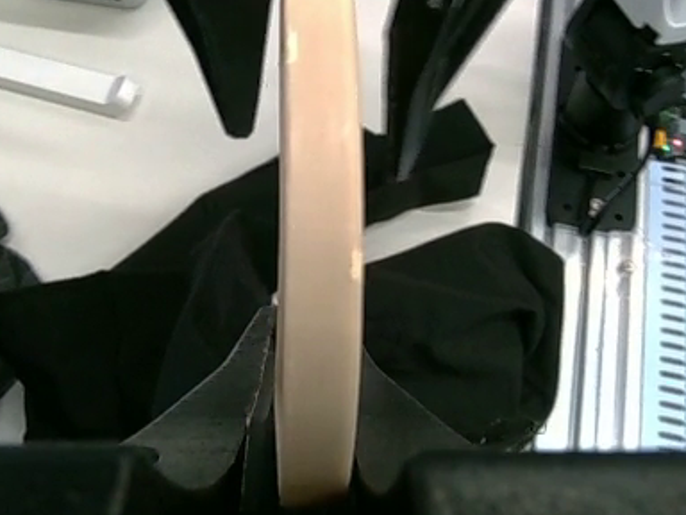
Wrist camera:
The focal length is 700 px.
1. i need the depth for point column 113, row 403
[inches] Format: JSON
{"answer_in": 16.9}
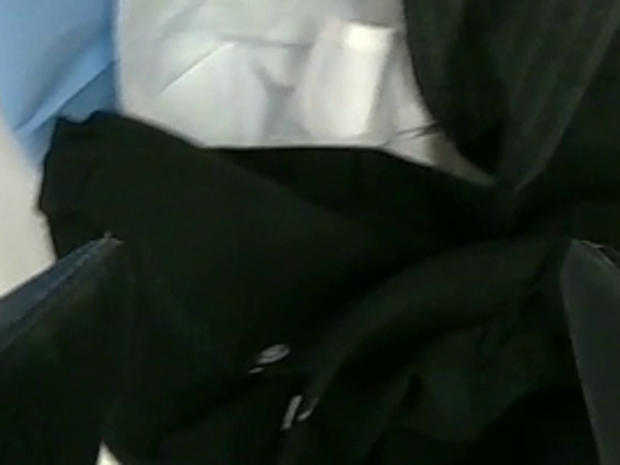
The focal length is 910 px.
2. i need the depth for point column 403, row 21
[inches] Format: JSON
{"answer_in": 15.2}
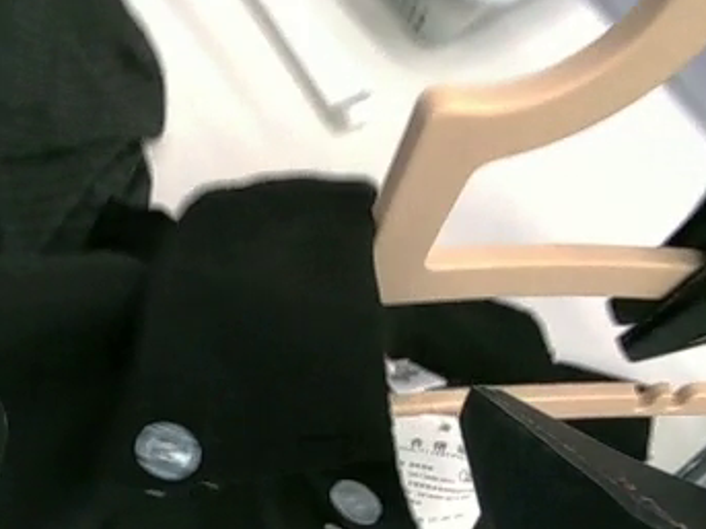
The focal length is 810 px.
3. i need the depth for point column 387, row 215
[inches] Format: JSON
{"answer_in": 6.8}
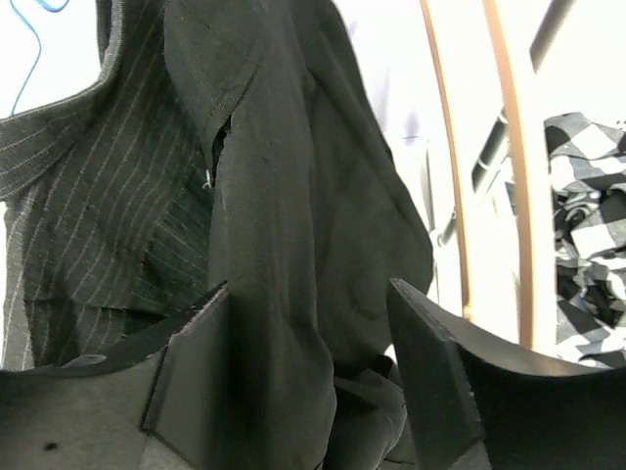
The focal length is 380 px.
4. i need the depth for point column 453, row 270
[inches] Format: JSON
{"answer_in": 21.3}
